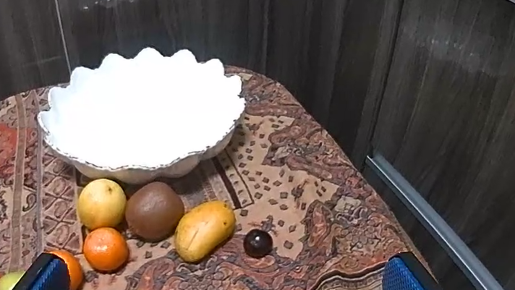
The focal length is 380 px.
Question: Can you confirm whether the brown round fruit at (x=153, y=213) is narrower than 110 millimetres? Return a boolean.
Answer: True

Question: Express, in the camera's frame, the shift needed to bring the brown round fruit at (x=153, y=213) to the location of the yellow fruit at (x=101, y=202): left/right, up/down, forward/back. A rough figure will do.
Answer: Left: 53 millimetres / up: 11 millimetres / back: 7 millimetres.

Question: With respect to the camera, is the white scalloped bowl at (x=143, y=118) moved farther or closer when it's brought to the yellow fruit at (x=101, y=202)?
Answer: Closer.

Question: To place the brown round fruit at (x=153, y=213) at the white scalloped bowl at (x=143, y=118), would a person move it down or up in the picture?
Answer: Up.

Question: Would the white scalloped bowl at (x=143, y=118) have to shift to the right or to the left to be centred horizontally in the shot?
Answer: Right.

